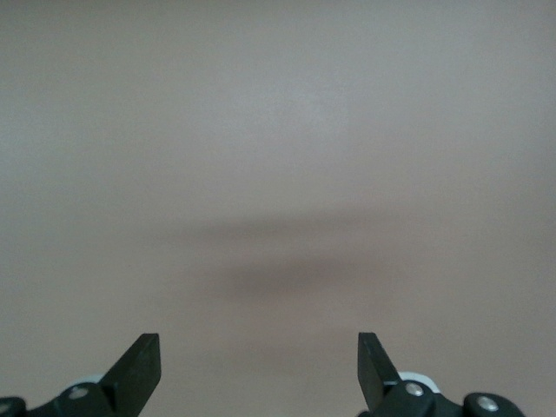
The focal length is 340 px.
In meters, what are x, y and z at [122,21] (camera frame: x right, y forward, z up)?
(-0.234, 0.492, 0.282)

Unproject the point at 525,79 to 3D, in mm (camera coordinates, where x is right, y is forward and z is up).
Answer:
(364, 498, 198)

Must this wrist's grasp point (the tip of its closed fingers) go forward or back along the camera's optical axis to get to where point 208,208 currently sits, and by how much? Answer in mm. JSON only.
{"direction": "forward", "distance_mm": 368}

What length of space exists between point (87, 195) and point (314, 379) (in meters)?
0.483

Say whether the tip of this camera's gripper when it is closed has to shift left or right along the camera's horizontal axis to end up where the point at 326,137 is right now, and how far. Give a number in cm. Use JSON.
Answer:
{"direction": "right", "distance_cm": 8.0}

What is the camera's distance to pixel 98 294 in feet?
1.825

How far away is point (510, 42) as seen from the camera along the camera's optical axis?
491 millimetres

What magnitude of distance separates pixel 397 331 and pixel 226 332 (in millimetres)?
286

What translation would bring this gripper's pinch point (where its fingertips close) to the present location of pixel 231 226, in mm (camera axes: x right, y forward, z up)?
(-68, 372, 40)

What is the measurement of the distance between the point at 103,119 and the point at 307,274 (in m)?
0.399

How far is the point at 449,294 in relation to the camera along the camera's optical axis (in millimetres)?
549

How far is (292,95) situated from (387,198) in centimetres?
21.7

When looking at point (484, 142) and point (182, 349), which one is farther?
point (182, 349)

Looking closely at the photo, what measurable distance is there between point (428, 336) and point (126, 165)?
565mm

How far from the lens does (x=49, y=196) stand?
1.749ft

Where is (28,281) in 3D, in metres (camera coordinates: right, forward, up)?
(-0.420, 0.555, -0.116)

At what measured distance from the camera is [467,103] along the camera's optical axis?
1.652 ft

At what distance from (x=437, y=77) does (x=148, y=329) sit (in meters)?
0.609

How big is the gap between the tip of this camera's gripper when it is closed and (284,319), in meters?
0.411

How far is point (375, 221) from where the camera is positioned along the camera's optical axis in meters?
0.532

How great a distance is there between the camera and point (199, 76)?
50.3 cm

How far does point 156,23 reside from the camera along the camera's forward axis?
19.39 inches

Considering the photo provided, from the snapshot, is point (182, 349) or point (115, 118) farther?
point (182, 349)

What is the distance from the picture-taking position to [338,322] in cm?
55.8

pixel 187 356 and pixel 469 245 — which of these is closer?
pixel 469 245
